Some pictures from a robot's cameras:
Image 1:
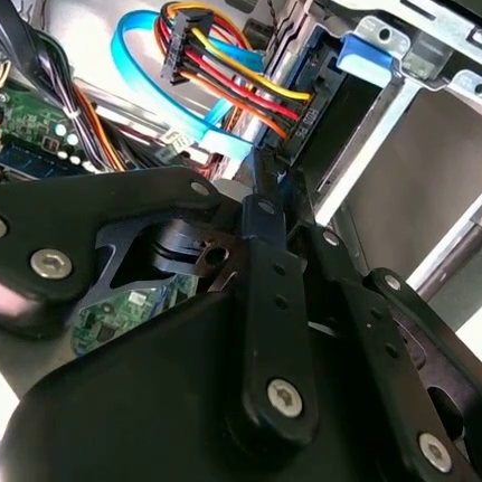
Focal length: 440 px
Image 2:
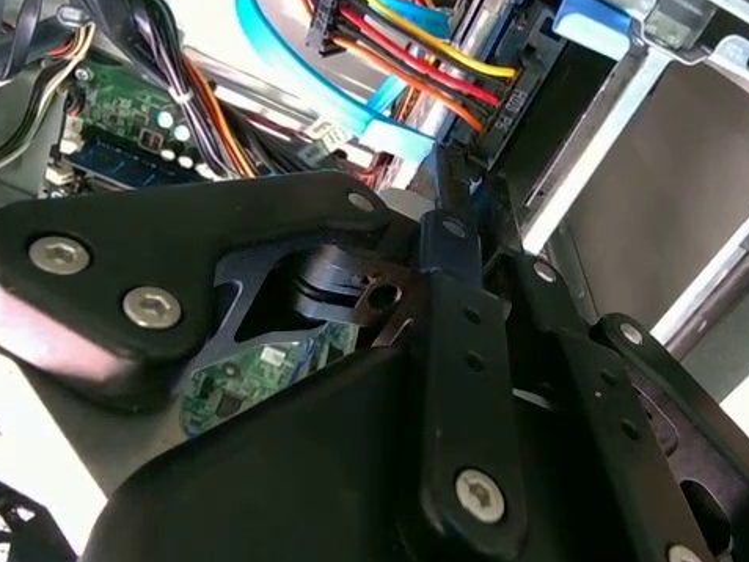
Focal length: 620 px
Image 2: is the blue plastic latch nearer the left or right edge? right
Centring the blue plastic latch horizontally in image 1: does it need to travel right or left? left
